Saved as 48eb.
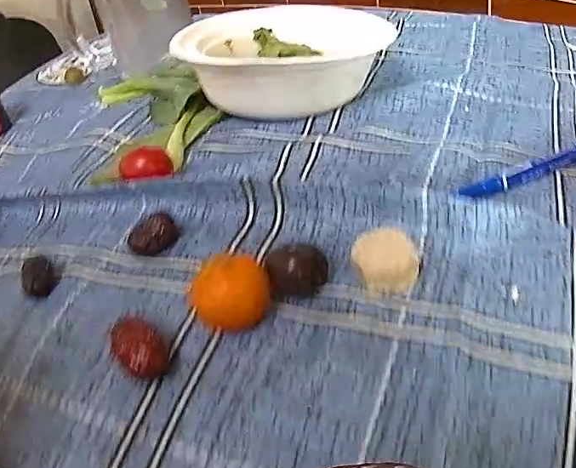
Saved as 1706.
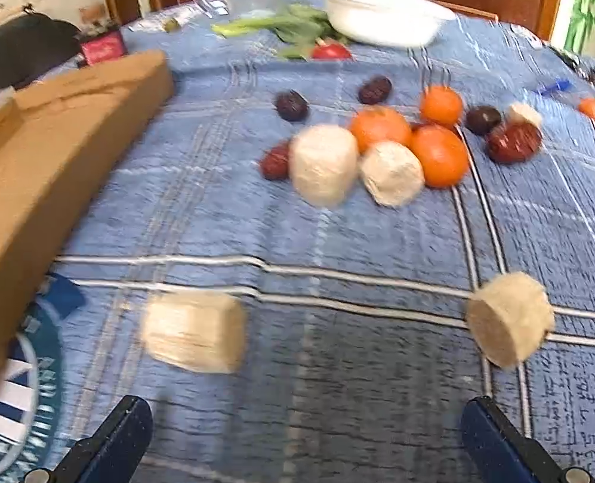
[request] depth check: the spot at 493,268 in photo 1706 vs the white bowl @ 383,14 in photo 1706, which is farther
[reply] white bowl @ 383,14 in photo 1706
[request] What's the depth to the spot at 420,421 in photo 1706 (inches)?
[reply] 4.2
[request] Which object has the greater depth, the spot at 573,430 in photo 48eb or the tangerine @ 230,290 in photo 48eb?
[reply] tangerine @ 230,290 in photo 48eb
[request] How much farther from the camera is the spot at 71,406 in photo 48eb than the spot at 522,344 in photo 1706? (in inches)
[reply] 3.7
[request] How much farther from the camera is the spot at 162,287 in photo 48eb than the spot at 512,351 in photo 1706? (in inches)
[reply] 5.4
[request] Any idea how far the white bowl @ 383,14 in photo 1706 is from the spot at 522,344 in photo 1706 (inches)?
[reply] 12.5
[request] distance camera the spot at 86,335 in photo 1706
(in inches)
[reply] 5.3
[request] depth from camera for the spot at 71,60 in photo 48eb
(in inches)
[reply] 23.7
